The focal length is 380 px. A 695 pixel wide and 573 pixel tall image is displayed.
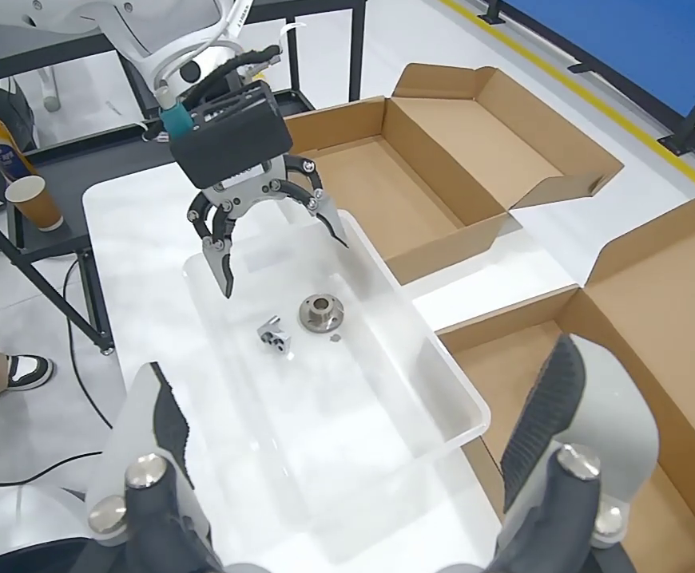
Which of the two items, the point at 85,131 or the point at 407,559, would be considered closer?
the point at 407,559

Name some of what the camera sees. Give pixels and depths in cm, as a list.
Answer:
- worktop [135, 239]: 54.8 cm

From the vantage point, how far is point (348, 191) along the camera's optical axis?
2.039 feet

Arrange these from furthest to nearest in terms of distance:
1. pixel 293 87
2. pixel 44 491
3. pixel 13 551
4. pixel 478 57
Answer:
pixel 478 57, pixel 293 87, pixel 44 491, pixel 13 551

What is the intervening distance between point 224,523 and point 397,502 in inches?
6.51

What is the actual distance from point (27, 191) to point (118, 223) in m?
0.396

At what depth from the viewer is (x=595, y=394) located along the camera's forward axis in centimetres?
7.5

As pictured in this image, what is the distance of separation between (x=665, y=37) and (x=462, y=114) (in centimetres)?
172.4

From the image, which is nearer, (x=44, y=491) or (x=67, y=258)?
(x=44, y=491)

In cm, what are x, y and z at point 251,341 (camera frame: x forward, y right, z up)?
(45.9, -11.8, -7.1)

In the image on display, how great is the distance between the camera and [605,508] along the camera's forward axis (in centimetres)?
7.2

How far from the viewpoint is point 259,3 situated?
721mm

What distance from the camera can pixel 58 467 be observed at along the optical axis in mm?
886

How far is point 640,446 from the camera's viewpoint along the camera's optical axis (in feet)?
0.233

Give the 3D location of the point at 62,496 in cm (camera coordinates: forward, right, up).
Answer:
(63.3, -49.1, -36.2)

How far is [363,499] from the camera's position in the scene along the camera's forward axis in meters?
0.361

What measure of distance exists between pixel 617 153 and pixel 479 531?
192.5cm

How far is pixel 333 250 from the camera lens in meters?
0.508
